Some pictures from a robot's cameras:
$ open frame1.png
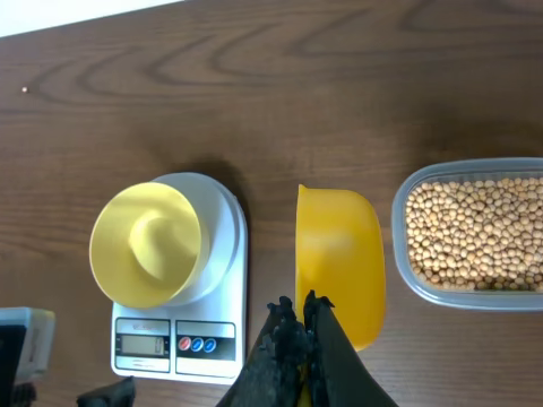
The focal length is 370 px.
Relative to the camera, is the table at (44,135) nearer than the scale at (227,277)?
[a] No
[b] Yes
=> a
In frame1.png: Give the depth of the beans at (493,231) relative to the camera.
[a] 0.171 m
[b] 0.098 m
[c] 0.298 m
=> c
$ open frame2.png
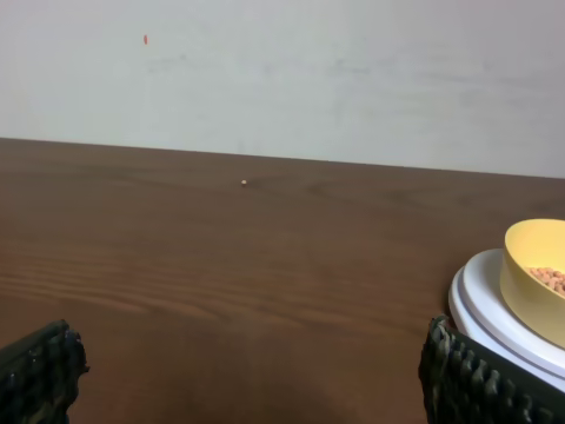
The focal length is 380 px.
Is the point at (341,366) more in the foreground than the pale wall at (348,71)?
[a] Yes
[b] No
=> a
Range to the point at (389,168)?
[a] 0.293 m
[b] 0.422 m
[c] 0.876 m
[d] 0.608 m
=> d
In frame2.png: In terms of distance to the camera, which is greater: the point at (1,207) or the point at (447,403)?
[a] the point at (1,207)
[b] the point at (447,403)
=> a
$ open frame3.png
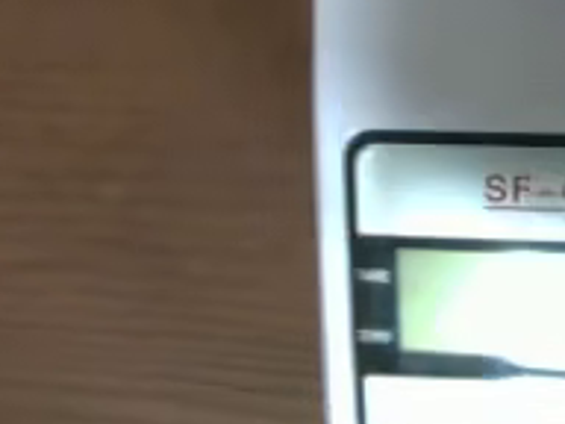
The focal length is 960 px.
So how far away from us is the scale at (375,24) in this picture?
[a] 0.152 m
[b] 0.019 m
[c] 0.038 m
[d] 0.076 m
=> a
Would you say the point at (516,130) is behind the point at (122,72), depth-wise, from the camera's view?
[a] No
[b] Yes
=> a
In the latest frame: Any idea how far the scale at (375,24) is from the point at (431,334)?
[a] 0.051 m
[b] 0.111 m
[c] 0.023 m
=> a
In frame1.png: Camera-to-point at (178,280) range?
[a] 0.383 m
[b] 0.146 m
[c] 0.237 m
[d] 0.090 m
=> a
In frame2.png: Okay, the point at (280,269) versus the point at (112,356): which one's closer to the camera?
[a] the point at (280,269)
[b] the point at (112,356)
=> b
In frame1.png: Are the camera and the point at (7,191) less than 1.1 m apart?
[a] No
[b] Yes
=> b
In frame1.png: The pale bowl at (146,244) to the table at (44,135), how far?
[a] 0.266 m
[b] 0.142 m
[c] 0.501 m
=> a
